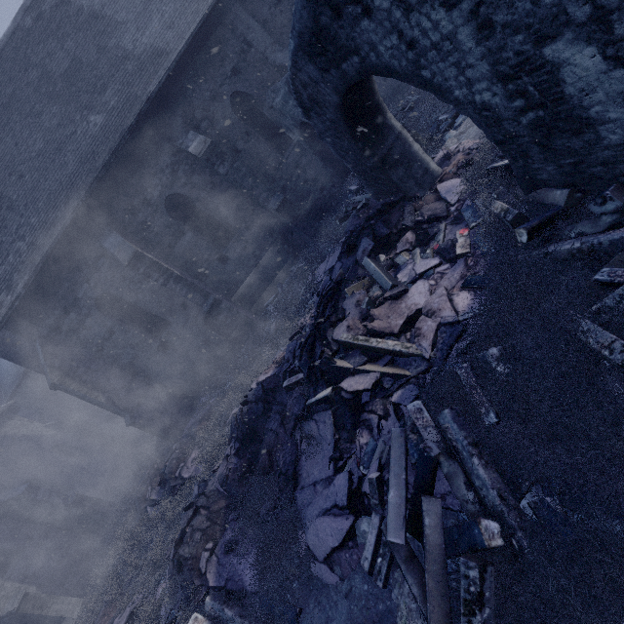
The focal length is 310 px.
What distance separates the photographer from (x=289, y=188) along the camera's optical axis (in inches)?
483

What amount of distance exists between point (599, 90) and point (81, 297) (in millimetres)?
13542

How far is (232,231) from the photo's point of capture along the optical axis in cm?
1238

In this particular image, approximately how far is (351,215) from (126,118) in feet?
26.3

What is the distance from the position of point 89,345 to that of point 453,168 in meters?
12.9

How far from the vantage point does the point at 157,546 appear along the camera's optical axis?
8.10m

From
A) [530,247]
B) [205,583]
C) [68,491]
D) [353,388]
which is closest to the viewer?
[530,247]

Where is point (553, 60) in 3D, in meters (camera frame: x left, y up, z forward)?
(-2.03, 2.11, 2.62)

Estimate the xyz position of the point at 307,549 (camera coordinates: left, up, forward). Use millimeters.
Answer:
(62, -3365, 4422)

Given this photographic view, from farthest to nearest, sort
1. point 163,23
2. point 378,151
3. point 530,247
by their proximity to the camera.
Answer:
1. point 163,23
2. point 378,151
3. point 530,247

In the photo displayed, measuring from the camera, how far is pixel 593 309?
298cm

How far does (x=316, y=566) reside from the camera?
4195 millimetres

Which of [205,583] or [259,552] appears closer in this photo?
[259,552]

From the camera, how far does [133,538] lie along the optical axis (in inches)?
392

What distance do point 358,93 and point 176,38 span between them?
8513 millimetres

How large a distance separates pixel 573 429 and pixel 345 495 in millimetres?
2811

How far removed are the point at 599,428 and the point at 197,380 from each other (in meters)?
12.7

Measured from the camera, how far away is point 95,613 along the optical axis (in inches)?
354

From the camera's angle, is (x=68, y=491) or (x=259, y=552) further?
(x=68, y=491)

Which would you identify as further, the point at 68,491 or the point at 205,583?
the point at 68,491

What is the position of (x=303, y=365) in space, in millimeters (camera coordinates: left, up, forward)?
(163, -1044, 6133)

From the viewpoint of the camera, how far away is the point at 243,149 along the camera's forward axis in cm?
1147

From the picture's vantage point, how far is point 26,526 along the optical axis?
13219 mm
